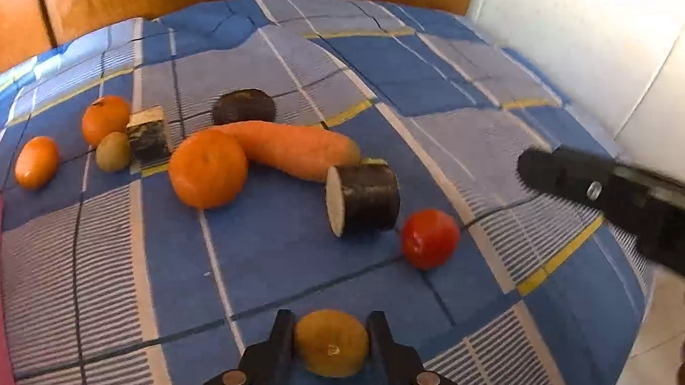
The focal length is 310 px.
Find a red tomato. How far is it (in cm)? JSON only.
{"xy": [431, 239], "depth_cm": 13.7}
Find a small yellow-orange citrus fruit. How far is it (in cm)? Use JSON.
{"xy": [330, 343], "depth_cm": 10.3}
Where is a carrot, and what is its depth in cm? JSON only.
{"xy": [291, 148], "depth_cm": 16.1}
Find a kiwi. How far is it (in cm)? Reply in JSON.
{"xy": [113, 151], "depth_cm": 15.4}
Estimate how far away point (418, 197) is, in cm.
17.4
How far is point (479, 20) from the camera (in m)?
0.51
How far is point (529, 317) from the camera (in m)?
0.14
